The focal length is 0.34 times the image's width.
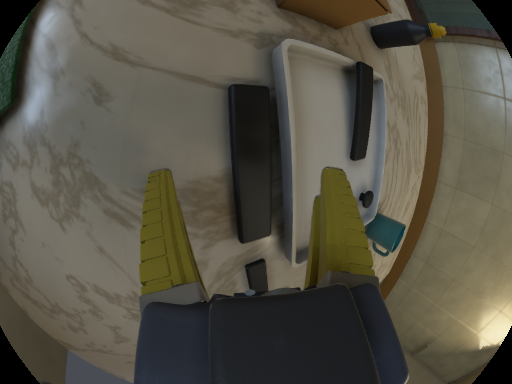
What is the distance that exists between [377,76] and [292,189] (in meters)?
0.27

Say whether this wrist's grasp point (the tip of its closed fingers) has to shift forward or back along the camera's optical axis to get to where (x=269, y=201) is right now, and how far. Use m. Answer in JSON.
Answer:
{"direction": "forward", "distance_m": 0.053}

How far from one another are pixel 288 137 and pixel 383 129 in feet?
0.77

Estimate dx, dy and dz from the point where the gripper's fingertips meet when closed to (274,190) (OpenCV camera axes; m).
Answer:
(0.029, 0.002, 0.069)

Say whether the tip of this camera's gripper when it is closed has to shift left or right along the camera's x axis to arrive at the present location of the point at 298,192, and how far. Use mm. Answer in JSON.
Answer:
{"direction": "right", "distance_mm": 62}

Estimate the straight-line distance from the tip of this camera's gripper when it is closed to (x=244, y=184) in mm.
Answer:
34

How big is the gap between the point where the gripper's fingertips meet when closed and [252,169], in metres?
0.04

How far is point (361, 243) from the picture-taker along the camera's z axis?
7.1 centimetres

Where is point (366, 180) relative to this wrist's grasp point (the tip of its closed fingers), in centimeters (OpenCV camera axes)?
(22.7, -1.9, 15.2)

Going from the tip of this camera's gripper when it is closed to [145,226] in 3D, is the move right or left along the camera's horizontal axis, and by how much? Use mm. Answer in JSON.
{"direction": "left", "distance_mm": 49}

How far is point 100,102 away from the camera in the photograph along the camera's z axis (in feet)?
0.33

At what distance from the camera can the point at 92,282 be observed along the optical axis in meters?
0.14

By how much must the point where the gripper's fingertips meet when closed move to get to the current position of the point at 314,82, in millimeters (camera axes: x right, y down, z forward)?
(81, -136, 37)

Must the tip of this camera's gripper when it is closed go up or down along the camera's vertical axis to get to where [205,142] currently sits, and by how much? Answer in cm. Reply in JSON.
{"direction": "up", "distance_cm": 4.5}

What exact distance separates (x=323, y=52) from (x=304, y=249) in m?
0.29

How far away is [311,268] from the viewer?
0.310ft

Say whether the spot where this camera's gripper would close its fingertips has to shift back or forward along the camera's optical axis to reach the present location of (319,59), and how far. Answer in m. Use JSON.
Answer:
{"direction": "forward", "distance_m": 0.025}

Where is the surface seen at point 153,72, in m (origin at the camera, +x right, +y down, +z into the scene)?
(-0.096, -0.112, 0.116)

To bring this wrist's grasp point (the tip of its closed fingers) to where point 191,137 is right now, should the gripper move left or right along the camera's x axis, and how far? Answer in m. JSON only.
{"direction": "left", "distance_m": 0.056}

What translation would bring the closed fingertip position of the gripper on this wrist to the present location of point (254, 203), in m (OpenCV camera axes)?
(0.005, 0.016, 0.045)
